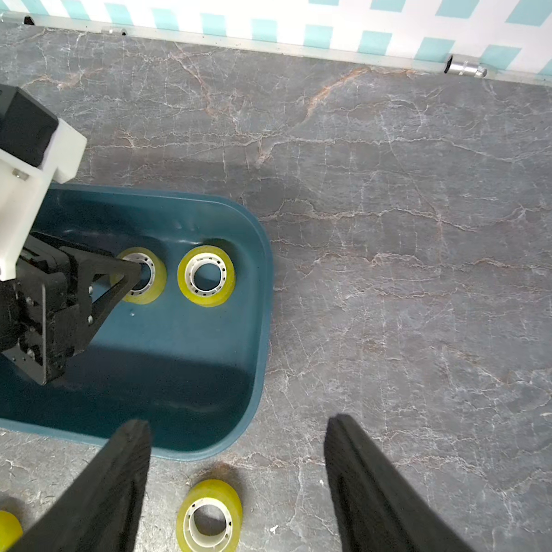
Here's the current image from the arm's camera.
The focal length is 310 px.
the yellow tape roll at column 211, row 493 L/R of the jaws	left
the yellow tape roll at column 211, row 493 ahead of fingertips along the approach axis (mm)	74
